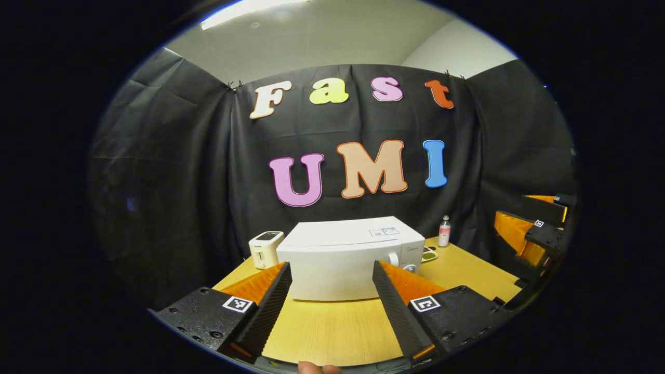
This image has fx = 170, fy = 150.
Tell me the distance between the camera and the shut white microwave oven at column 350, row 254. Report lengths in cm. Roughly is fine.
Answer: 38
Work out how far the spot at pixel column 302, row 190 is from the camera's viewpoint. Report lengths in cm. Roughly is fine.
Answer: 83
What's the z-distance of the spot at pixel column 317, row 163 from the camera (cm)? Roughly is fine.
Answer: 81
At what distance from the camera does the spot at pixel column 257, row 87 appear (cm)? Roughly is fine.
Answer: 80
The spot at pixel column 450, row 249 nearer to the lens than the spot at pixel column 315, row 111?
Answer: Yes
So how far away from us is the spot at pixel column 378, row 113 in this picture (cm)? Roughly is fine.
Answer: 78
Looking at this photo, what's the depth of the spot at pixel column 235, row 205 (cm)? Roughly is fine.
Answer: 84
